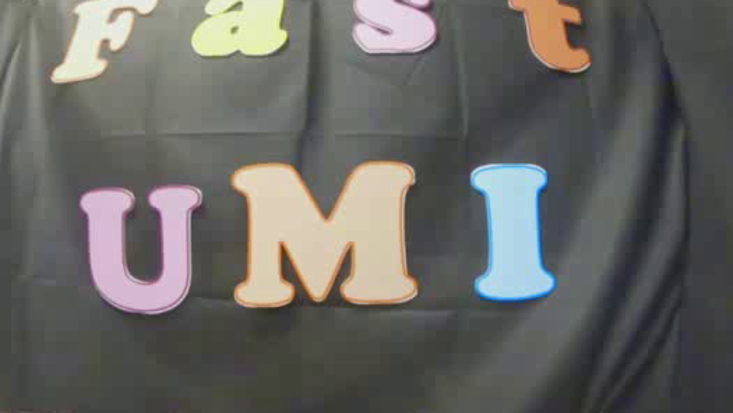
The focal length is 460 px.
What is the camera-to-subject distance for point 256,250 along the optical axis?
2.982 ft

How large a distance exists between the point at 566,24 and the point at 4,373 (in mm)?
1759

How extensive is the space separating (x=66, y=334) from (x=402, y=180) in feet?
2.798

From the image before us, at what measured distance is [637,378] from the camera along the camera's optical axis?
2.892ft

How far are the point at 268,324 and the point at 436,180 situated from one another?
1.603ft

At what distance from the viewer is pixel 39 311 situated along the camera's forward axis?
0.836 metres

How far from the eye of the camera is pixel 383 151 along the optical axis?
0.966m

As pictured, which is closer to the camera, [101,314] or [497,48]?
[101,314]

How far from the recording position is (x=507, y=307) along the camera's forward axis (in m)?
0.925

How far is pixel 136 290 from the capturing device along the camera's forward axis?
2.855 feet

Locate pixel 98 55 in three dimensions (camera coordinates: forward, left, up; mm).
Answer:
(961, 659, 463)

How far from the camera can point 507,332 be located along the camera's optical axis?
912 mm

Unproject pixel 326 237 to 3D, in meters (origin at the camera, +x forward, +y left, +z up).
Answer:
(0.926, 0.082, -0.073)

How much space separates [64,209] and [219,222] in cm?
38.6

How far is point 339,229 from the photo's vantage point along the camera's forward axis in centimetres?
93.2

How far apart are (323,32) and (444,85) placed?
0.320 meters

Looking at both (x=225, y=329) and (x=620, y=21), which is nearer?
(x=225, y=329)

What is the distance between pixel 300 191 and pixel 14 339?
81.3 cm

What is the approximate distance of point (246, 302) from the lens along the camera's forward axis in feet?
2.914

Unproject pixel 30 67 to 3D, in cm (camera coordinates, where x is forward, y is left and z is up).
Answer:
(93.6, 88.0, 46.3)

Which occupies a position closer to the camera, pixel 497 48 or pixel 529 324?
pixel 529 324
